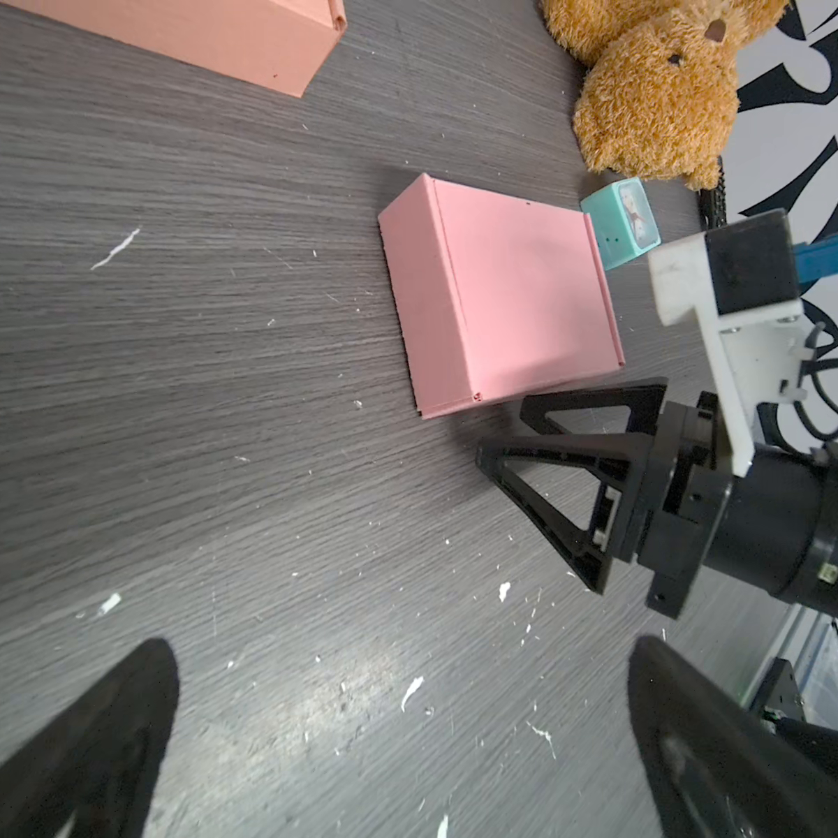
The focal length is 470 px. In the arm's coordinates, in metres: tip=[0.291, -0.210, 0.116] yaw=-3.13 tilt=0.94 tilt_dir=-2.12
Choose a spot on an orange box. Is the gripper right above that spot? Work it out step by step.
Orange box: pixel (265, 42)
Going straight down, the gripper lands at: (225, 614)
Gap right in the image: about -0.015 m, after correcting for the viewing angle (in raw pixels, the point is right of the landing spot)
Gap up in the image: about 0.217 m
Image right, in the arm's axes = (cos(yaw), sin(yaw)) = (cos(-3.13), sin(-3.13)) = (-1.000, -0.012)
Image up, in the arm's axes = (-sin(yaw), cos(yaw)) = (0.012, -1.000)
Move = gap right * image right + gap up * image up = -0.015 * (-1.000, -0.012) + 0.217 * (0.012, -1.000) = (0.018, -0.217) m
New position = tip + move = (0.291, -0.210) + (0.018, -0.217) = (0.309, -0.427) m
Length of the move = sqrt(0.018^2 + (-0.217)^2) = 0.218 m
Lined up (within 0.02 m)? 0.218 >= 0.02, so no
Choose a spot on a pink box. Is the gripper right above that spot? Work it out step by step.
Pink box: pixel (498, 283)
Going straight down, the gripper lands at: (225, 614)
Gap right in the image: about 0.110 m
Gap up in the image: about 0.144 m
Image right, in the arm's axes = (cos(yaw), sin(yaw)) = (cos(-3.13), sin(-3.13)) = (-1.000, -0.012)
Image up, in the arm's axes = (-sin(yaw), cos(yaw)) = (0.012, -1.000)
Move = gap right * image right + gap up * image up = 0.110 * (-1.000, -0.012) + 0.144 * (0.012, -1.000) = (-0.108, -0.145) m
New position = tip + move = (0.291, -0.210) + (-0.108, -0.145) = (0.183, -0.355) m
Length of the move = sqrt((-0.108)^2 + (-0.145)^2) = 0.181 m
Lined up (within 0.02 m)? 0.181 >= 0.02, so no
